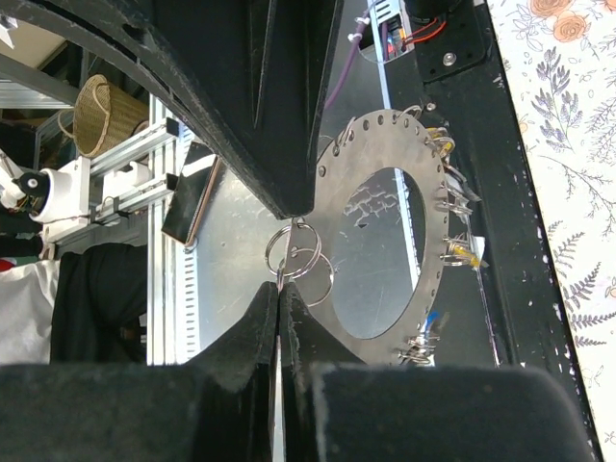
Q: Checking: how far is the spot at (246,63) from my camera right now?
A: 132 mm
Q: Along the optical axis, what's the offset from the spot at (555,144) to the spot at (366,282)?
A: 77 mm
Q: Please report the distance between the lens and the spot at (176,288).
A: 667 mm
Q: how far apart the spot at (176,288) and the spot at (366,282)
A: 336 mm
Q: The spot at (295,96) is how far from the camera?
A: 145 mm
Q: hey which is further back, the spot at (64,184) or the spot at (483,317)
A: The spot at (64,184)
